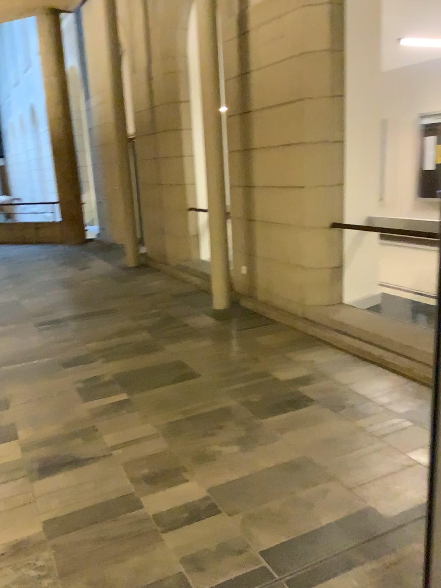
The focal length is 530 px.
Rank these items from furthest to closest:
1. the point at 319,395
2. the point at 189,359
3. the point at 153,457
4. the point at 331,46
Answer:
1. the point at 331,46
2. the point at 189,359
3. the point at 319,395
4. the point at 153,457

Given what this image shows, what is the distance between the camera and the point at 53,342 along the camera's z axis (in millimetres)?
4840

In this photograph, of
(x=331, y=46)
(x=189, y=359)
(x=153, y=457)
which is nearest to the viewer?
(x=153, y=457)

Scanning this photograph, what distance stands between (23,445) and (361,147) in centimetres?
387

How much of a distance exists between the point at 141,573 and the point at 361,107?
14.4 feet

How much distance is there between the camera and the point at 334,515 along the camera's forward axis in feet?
7.75

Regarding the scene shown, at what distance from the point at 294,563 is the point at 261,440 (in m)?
0.98

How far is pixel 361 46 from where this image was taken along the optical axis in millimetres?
4925

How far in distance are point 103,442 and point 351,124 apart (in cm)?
355

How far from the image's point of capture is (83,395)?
12.3 feet

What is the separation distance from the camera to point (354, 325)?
15.3ft

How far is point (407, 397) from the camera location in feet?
11.4

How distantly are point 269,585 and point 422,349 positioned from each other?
8.46 feet

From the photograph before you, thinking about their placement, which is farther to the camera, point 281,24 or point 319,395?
point 281,24

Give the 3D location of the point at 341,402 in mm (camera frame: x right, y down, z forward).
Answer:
(788, 707, 3458)

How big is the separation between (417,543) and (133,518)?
1218 mm

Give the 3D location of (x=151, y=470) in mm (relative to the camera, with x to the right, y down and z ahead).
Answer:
(-363, 928, 2789)

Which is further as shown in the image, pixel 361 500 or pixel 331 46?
pixel 331 46

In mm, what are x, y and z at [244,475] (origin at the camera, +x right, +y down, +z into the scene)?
(121, 926, 2712)

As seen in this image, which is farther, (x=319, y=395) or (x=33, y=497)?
(x=319, y=395)

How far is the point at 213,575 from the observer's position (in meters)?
2.05

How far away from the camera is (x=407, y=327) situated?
14.9 ft

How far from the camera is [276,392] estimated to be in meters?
3.66
